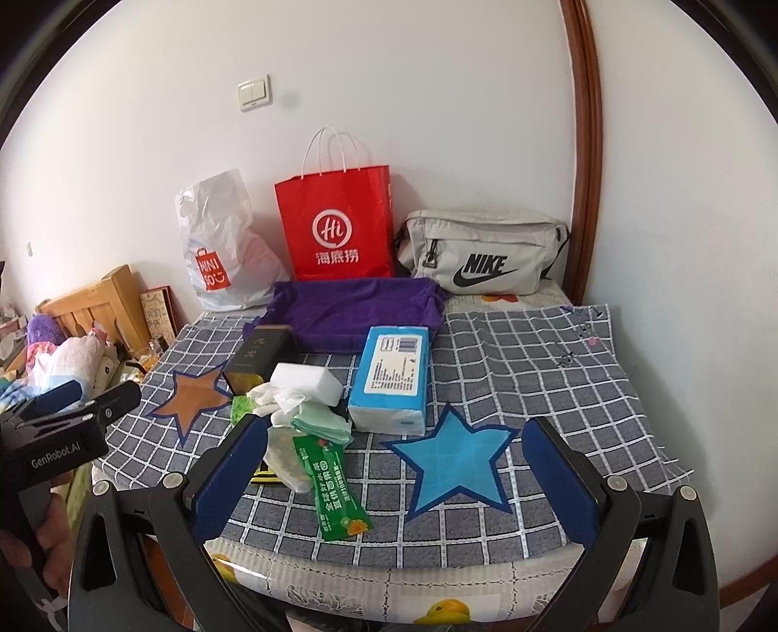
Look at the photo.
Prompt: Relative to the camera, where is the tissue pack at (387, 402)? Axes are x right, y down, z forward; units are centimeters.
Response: (-0.9, 8.3, 34.2)

